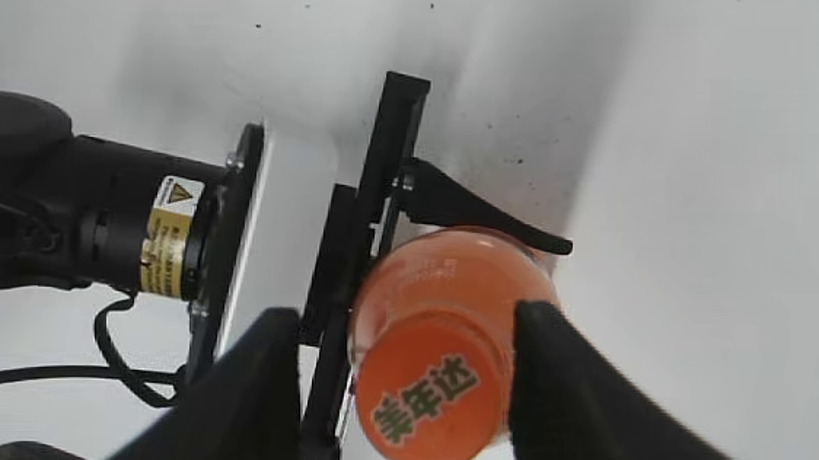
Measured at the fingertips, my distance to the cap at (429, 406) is 2 cm.
